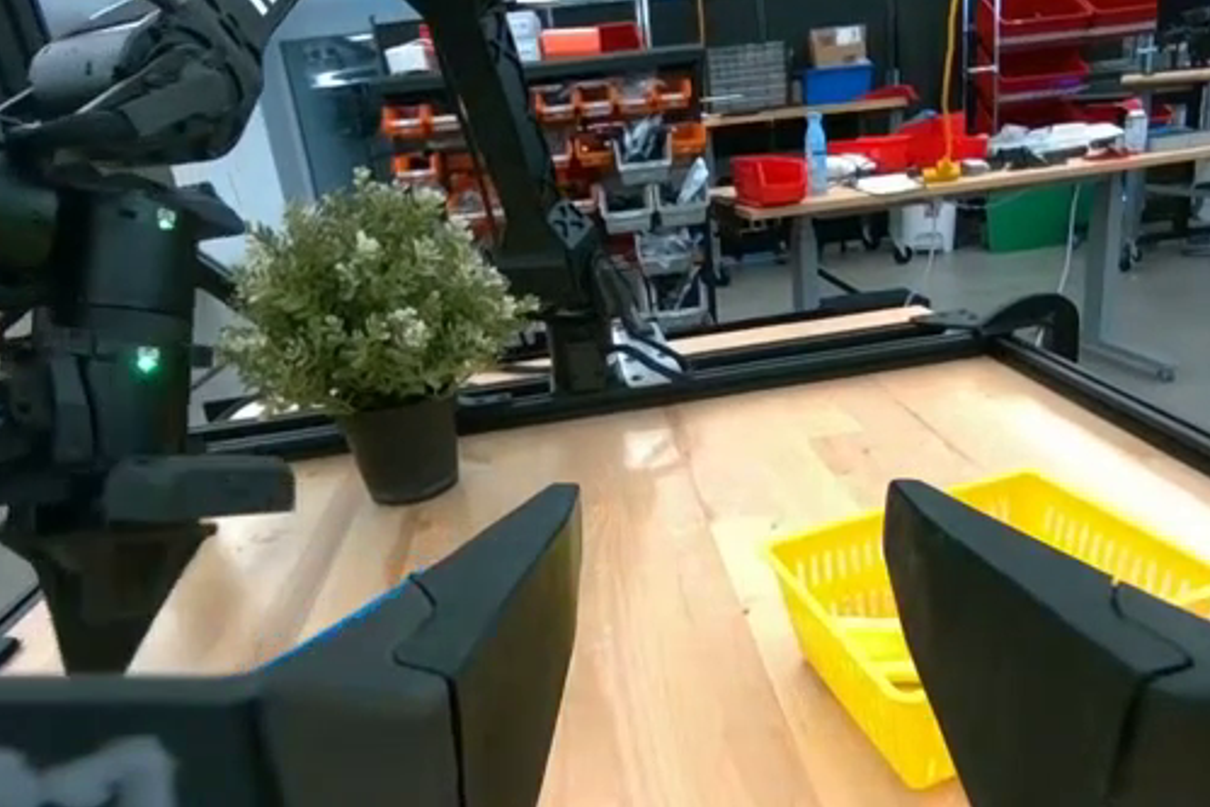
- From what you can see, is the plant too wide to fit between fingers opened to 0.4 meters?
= no
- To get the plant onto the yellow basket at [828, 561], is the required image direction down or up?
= down
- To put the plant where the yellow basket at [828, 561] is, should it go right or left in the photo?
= right
